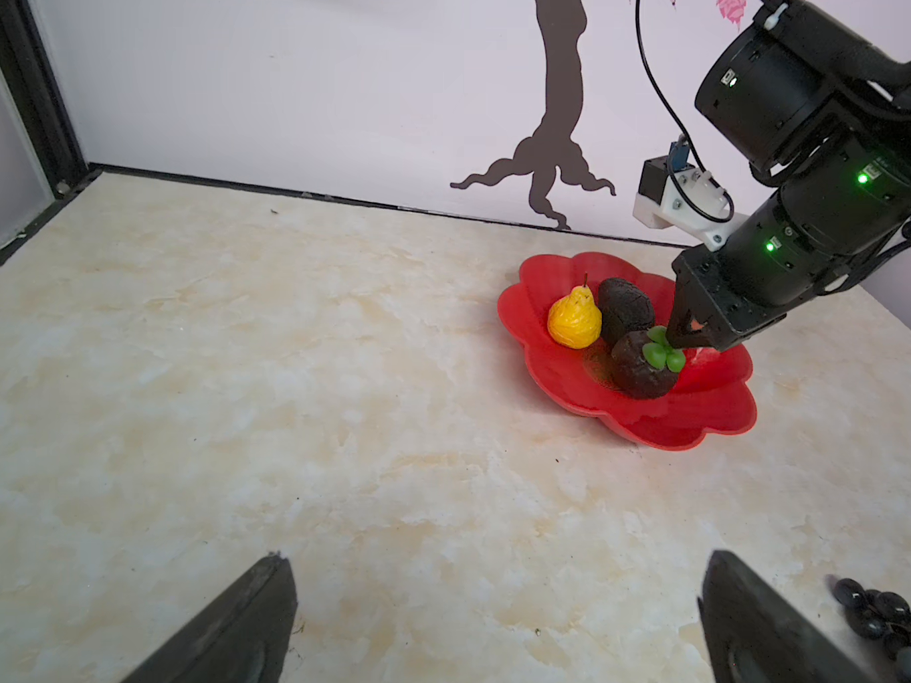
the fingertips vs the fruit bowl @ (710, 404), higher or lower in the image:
lower
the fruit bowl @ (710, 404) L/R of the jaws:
right
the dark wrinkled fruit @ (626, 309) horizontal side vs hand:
right
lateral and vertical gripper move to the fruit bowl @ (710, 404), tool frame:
right 205mm, down 160mm
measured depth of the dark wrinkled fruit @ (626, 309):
457mm
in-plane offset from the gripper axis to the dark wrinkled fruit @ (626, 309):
right 138mm, down 102mm
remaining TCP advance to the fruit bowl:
282mm
